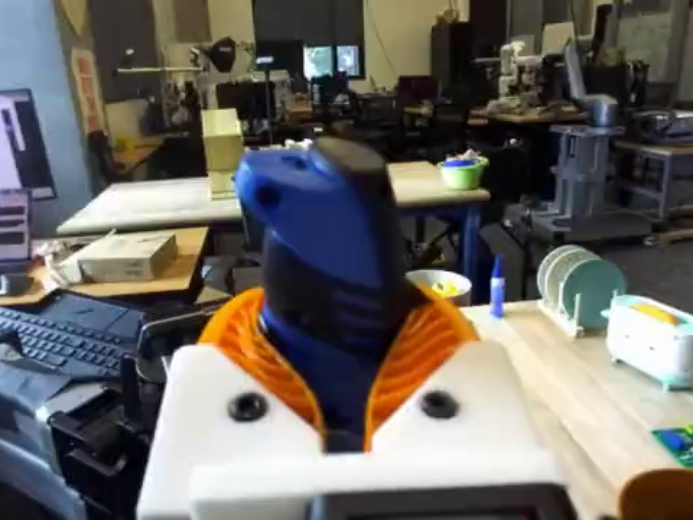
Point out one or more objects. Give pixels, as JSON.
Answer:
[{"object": "handle", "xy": [316, 246]}]

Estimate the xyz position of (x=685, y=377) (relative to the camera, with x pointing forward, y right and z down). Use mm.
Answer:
(722, 455, 158)

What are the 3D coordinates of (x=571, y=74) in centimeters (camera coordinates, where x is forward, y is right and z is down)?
(400.2, 169.0, -140.1)

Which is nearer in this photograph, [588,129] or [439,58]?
[588,129]

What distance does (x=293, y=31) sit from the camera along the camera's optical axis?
5788mm

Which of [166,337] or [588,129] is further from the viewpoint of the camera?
[588,129]

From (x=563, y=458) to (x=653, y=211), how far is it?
13.548ft

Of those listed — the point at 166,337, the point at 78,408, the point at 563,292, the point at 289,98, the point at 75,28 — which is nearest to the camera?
the point at 166,337

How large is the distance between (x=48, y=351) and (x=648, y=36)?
6.29 metres

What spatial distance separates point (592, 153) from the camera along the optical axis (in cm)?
382.8

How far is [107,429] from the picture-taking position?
0.37 meters

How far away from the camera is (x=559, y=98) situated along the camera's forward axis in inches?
184.36

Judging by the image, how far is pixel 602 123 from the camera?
3.86 meters

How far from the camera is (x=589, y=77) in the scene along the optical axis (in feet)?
13.71

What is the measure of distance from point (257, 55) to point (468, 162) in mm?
3934

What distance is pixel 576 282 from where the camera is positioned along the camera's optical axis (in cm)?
87.8

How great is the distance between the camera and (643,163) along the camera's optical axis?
4.17 metres

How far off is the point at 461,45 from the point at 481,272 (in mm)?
4389
